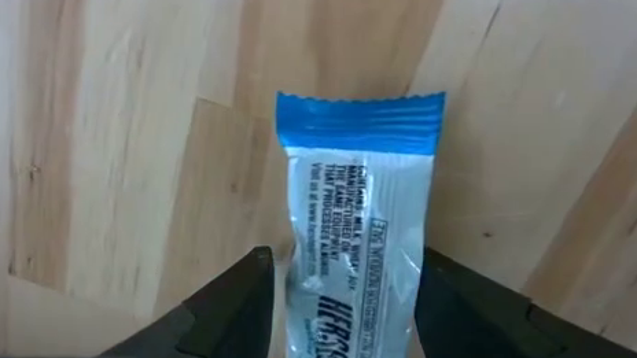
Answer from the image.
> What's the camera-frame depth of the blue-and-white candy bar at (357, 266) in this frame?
9.5 cm.
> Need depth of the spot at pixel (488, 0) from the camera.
8.7 cm.
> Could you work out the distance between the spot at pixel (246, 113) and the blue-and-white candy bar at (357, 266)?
4.2 cm.
